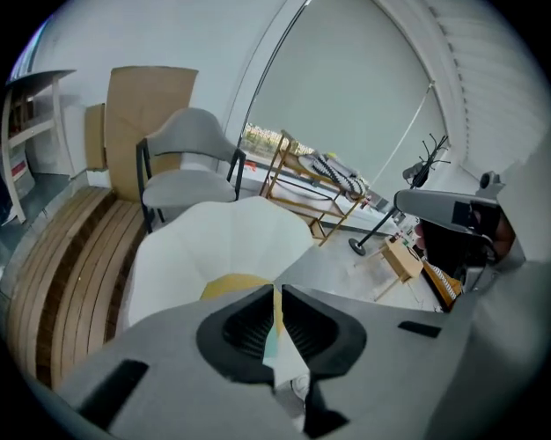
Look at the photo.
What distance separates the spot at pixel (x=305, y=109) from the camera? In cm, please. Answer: around 89.1 cm
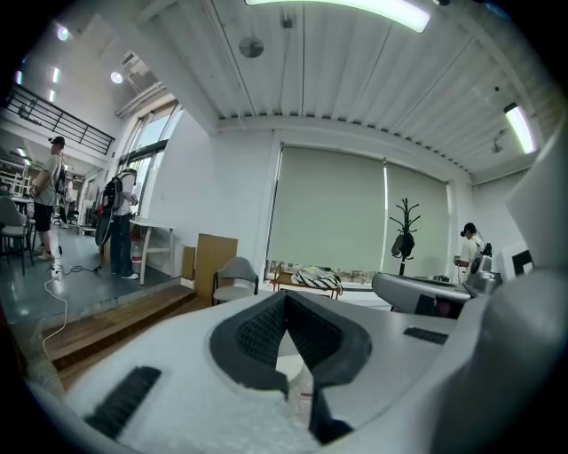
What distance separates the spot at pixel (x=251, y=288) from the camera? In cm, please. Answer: around 166.1 cm
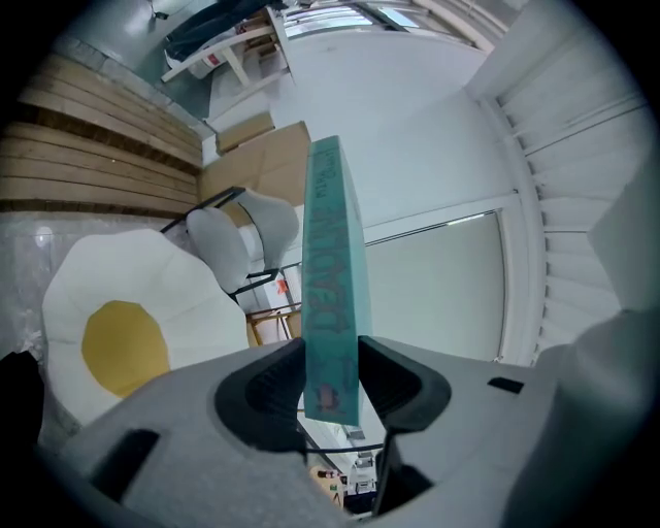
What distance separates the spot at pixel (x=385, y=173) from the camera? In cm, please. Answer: around 91.9 cm
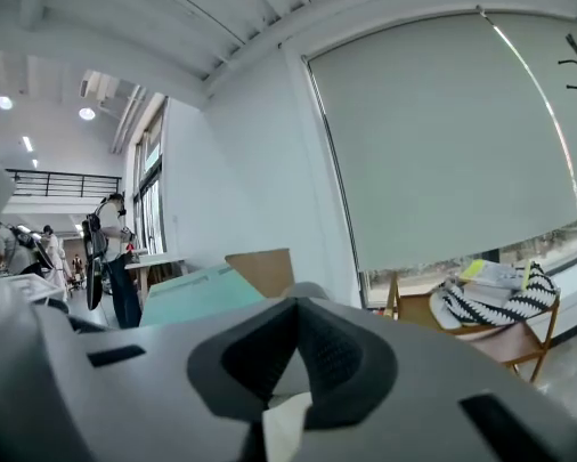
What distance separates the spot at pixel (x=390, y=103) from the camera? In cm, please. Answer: around 85.7 cm
